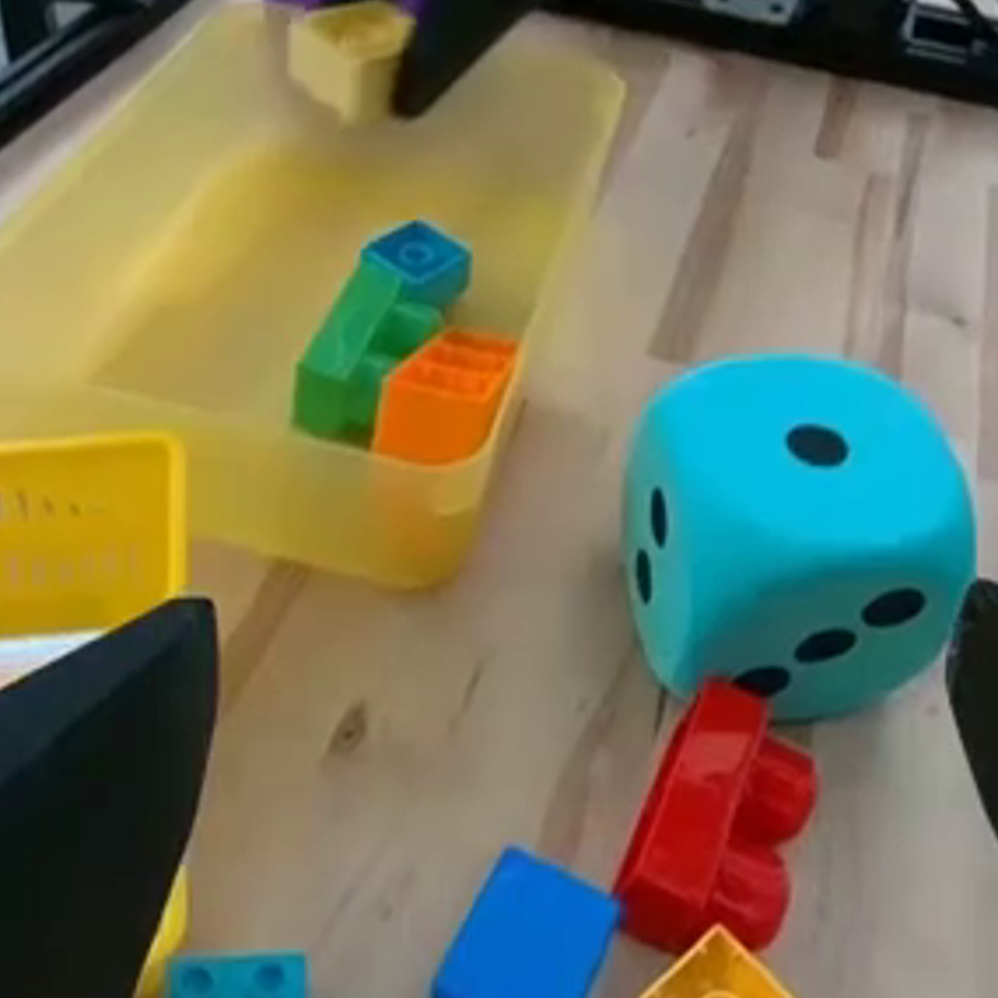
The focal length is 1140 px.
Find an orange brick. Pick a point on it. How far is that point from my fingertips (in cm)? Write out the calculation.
Where the fingertips would meet: pixel (587, 641), depth: about 11.0 cm
Orange brick: pixel (446, 383), depth: about 34.9 cm
Forward = object depth - fingertip depth = 34.9 - 11.0 = 23.9 cm
Right of the fingertips: about -2.1 cm
Down from the fingertips: about -3.7 cm
Total distance = sqrt(forward^2 + right^2 + down^2) = sqrt(23.9^2 + (-2.1)^2 + (-3.7)^2) = 24.3 cm
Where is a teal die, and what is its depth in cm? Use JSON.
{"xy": [796, 506], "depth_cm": 29.3}
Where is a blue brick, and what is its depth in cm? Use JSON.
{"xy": [523, 957], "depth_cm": 25.6}
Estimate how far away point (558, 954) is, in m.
0.26
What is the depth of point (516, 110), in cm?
51.4
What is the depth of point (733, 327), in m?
0.47
